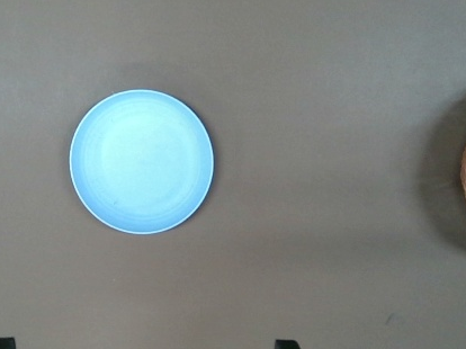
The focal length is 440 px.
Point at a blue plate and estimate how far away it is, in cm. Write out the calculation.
Pixel: (142, 155)
Endpoints: (70, 162), (213, 162)
Span in the image = 213 - 70 = 143 px
Actual span ≈ 20.1 cm
Distance = focal length × actual span / span in the image = 440 × 20.1 / 143 = 61.8 cm
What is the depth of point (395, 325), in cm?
65.1
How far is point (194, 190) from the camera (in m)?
0.61
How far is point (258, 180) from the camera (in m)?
0.62
